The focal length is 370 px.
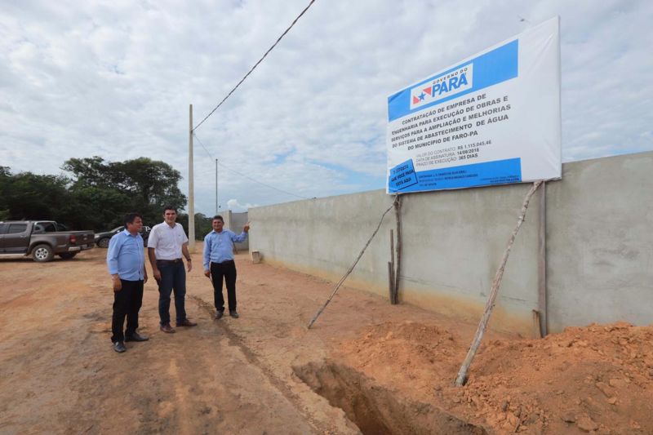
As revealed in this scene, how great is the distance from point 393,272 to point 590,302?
10.2 ft

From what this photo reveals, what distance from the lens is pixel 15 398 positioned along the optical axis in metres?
3.23

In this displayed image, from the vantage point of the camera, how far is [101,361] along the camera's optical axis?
409 centimetres

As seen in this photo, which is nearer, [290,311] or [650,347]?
[650,347]

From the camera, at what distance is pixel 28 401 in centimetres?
319

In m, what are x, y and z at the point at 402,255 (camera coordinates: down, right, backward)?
(0.68, 1.34, -6.55)

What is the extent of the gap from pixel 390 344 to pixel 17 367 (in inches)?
158

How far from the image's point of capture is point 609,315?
12.4 ft

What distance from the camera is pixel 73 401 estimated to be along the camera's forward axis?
3201 mm

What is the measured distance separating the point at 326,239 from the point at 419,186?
3845mm

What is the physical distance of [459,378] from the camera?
3.35 m

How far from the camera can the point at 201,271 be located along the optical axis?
12070mm

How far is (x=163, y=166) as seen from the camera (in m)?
36.5

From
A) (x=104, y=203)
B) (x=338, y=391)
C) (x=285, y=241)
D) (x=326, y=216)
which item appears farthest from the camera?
(x=104, y=203)

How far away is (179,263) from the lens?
5.27 metres

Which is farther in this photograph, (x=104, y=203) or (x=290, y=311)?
(x=104, y=203)

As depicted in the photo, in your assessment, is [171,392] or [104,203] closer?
[171,392]

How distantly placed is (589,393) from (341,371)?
87.4 inches

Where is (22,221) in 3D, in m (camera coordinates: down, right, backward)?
(0.16, -11.93, -14.61)

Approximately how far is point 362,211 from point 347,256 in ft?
3.92

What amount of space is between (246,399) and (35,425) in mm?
1572

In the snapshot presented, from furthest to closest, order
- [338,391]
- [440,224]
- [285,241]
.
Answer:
1. [285,241]
2. [440,224]
3. [338,391]

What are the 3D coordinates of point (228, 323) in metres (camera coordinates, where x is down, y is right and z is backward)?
(1.61, -1.49, -5.66)
